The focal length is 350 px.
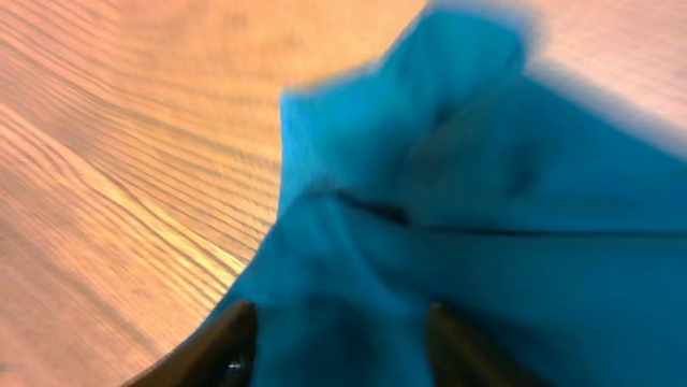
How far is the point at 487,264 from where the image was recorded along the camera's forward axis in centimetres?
16.3

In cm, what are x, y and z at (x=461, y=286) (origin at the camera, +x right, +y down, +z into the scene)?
(5.8, 4.5, 16.6)

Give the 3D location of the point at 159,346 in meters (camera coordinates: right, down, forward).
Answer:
(-0.110, 0.094, 0.209)

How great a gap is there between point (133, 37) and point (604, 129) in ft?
0.846

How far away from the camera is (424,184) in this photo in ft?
0.544

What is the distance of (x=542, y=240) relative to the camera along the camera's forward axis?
6.13 inches

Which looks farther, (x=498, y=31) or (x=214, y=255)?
(x=214, y=255)

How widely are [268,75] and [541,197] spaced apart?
0.147 m

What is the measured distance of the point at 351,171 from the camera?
0.173 meters

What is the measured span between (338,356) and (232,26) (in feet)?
0.613

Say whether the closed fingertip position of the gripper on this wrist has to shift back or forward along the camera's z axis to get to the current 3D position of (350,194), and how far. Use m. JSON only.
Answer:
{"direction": "forward", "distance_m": 0.081}

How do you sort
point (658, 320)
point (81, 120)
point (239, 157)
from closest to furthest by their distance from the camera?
1. point (658, 320)
2. point (239, 157)
3. point (81, 120)

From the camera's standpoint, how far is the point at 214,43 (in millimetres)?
197

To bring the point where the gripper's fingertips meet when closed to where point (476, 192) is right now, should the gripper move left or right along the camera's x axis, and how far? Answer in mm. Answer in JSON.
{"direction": "right", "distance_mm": 63}

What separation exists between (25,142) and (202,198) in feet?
0.498

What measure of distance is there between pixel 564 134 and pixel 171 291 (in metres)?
0.221

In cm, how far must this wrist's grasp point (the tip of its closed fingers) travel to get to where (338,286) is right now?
8.5

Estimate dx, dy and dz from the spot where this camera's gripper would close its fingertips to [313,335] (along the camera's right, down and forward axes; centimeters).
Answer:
(-1.3, 3.8, 8.2)

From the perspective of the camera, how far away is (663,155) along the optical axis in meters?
0.136

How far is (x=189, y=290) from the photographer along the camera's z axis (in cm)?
20.3

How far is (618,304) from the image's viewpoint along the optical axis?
146 mm

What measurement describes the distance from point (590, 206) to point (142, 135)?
24.0 centimetres

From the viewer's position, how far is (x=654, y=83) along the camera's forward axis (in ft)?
0.457

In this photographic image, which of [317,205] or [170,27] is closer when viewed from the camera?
[317,205]

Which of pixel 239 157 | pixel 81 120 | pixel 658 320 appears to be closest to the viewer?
pixel 658 320

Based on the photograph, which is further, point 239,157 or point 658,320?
point 239,157

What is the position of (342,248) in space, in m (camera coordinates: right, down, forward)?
(0.001, 0.029, 0.177)
